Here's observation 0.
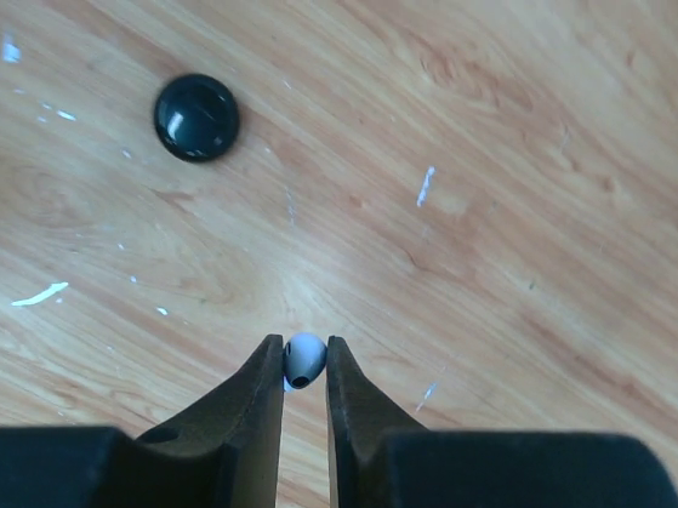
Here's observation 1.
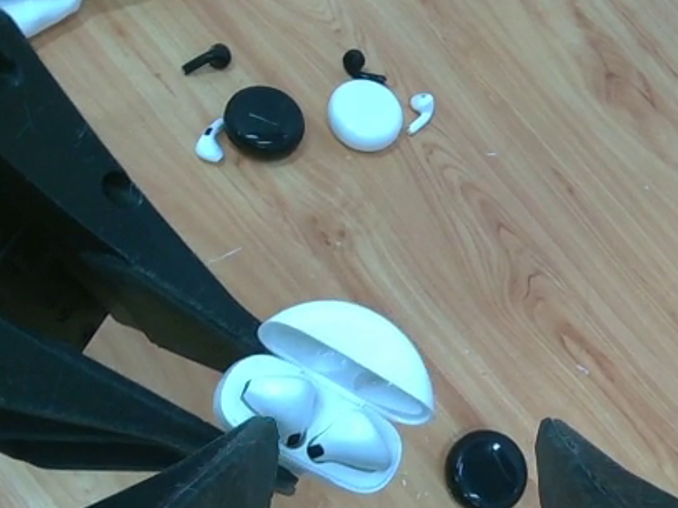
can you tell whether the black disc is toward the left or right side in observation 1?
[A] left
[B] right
[B]

